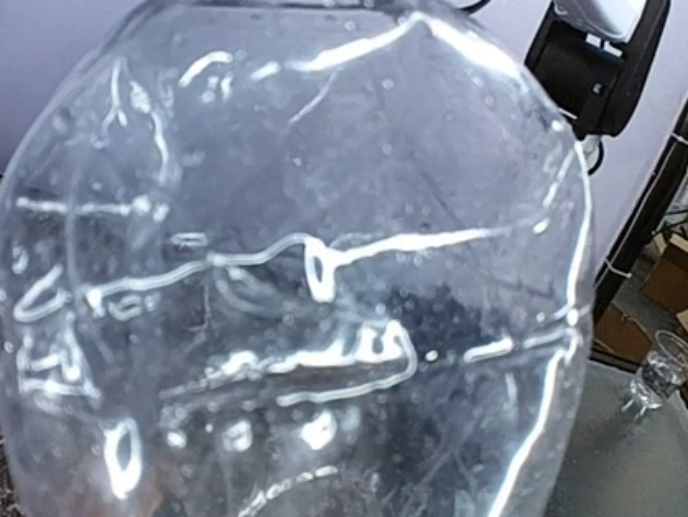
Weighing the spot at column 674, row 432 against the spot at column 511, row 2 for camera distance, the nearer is the spot at column 511, row 2.
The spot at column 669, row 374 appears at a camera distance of 74 centimetres.
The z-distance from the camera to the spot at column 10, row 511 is 33 centimetres.
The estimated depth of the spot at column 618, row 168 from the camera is 70 centimetres.
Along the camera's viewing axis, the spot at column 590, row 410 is 71 centimetres out.
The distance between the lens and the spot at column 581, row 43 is 41 centimetres.
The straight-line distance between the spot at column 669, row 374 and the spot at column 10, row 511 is 83 centimetres.
